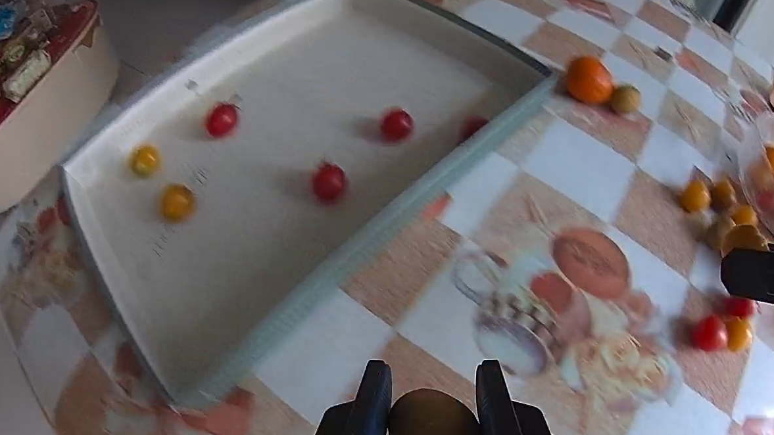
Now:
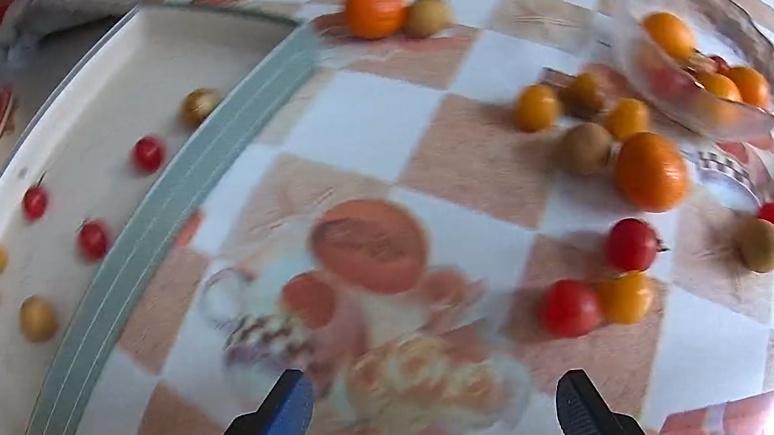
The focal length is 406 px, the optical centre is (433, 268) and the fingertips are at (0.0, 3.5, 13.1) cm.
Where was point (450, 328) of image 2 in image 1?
[640, 332]
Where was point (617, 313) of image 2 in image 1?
[733, 343]
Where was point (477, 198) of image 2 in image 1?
[658, 249]
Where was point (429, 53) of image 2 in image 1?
[621, 128]
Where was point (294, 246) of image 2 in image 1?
[537, 248]
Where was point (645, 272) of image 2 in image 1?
[749, 321]
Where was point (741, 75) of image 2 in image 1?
out of view
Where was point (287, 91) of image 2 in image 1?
[521, 121]
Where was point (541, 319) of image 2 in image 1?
[692, 337]
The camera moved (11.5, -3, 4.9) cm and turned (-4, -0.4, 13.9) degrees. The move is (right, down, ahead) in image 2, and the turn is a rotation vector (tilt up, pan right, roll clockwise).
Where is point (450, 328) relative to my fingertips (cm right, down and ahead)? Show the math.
In image 1: (640, 332)
Lens distortion: too large to triangulate
Depth ~ 15.6 cm
Right of the camera = (x - centre x) * depth / focal length = (450 - 433) * 15.6 / 406 = 0.7 cm
Down from the camera = (y - centre y) * depth / focal length = (328 - 268) * 15.6 / 406 = 2.3 cm
Offset = (right, down, depth) - fingertips = (0.7, 2.3, 15.6) - (0.0, 3.5, 13.1) = (0.7, -1.2, 2.5) cm
Between the fingers? no
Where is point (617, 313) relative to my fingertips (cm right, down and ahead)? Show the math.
In image 1: (733, 343)
Lens distortion: too large to triangulate
Depth ~ 14.2 cm
Right of the camera ~ 7.0 cm
Down from the camera ~ 1.7 cm
Offset = (right, down, depth) - fingertips = (7.0, 1.7, 14.2) - (0.0, 3.5, 13.1) = (7.0, -1.8, 1.1) cm
Between the fingers? no
